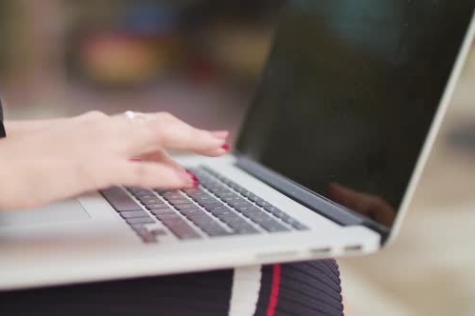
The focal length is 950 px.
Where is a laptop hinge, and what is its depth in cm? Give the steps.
Location: (309, 197)
Edges: (235, 155), (387, 235)
Size in the image = √((387 − 235)² + (235 − 155)²) = 172 px
Actual size ≈ 12.9 cm
Distance from the camera = focal length × actual size ÷ size in the image = 950 × 12.9 ÷ 172 = 71.2 cm
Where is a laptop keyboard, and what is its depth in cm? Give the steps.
Location: (198, 210)
Edges: (105, 197), (305, 227)
Size in the image = √((305 − 105)² + (227 − 197)²) = 202 px
Actual size ≈ 14.3 cm
Distance from the camera = focal length × actual size ÷ size in the image = 950 × 14.3 ÷ 202 = 67.3 cm
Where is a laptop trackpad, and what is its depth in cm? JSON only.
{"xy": [37, 215], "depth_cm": 66.2}
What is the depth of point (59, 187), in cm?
57.5
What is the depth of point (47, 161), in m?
0.574
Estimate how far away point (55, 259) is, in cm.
56.4
